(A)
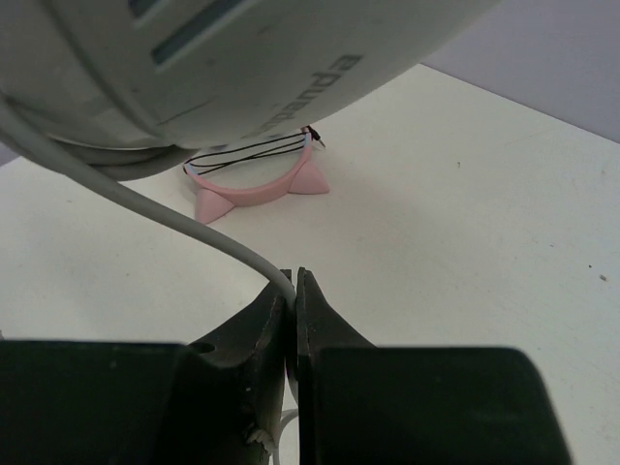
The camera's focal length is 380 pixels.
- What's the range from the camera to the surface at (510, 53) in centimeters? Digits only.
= 53.3
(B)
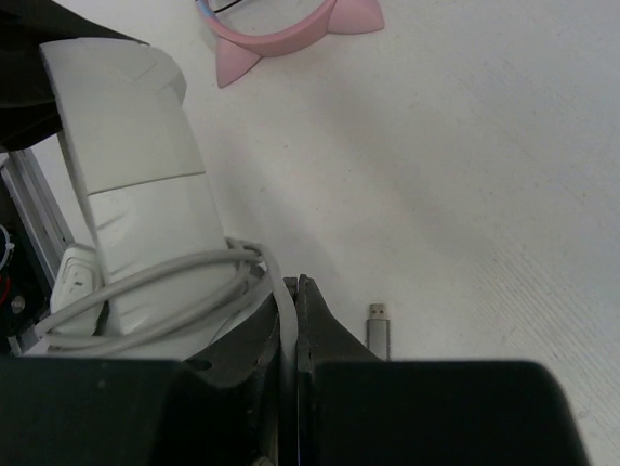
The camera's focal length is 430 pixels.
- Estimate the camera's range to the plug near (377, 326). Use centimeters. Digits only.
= 33.0
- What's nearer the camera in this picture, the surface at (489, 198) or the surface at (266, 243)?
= surface at (489, 198)
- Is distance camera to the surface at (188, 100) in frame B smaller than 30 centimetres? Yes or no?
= No.
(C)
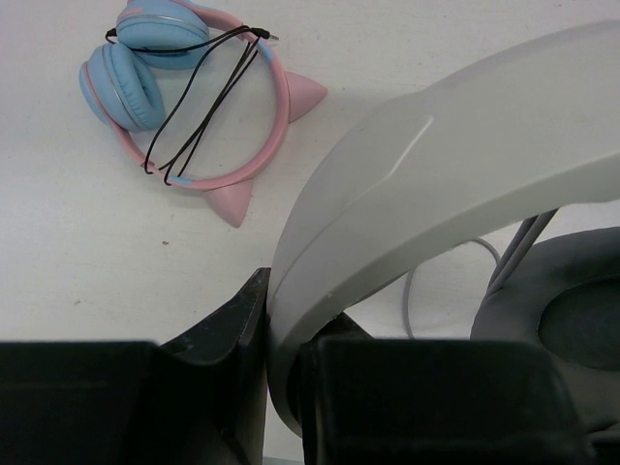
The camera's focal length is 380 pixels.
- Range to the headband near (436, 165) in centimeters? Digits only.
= 6.9
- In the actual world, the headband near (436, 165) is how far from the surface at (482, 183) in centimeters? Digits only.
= 1.0
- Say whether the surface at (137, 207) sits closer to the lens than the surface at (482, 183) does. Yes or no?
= No.
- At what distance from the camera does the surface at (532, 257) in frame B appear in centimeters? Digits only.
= 30.1
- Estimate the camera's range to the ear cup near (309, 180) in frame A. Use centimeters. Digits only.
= 48.1
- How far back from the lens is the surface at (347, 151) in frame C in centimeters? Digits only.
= 9.6
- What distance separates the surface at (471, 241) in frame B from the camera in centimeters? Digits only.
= 31.9
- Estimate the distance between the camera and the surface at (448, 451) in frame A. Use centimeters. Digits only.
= 2.9
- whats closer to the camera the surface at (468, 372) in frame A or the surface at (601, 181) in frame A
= surface at (468, 372) in frame A
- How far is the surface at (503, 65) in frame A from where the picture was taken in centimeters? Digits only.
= 54.9
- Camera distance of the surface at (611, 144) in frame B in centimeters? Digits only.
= 29.7
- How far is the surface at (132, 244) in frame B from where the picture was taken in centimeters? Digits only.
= 15.6
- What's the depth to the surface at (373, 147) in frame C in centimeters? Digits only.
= 8.6
